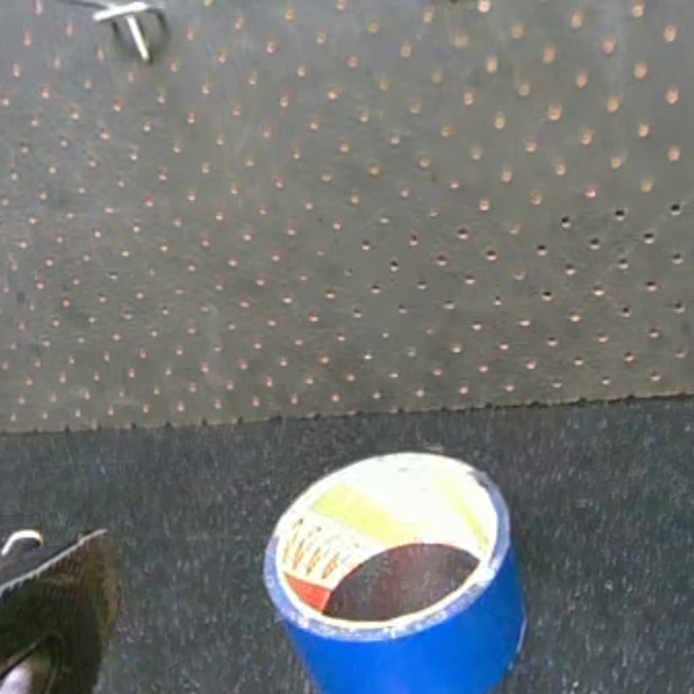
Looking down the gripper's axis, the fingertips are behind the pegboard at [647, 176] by 236 mm.
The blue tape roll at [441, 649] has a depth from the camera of 216 mm.
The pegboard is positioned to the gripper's right.
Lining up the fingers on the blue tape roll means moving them 3 mm right and 119 mm down.
